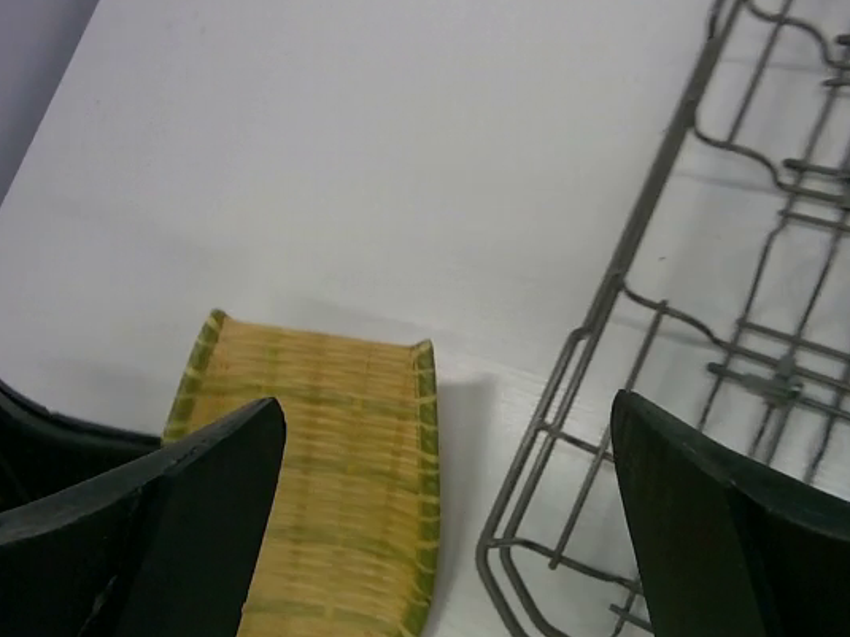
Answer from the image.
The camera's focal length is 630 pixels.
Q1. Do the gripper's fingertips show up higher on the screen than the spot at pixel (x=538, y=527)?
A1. yes

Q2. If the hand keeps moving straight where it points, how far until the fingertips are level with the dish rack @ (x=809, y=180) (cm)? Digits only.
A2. 21.6

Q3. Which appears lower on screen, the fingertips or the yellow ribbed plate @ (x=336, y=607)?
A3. the yellow ribbed plate @ (x=336, y=607)

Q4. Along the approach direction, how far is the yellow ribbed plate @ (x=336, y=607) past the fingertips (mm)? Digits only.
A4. 29

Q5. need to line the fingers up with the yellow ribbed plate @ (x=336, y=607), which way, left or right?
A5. left

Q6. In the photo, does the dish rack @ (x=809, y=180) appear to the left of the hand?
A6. no

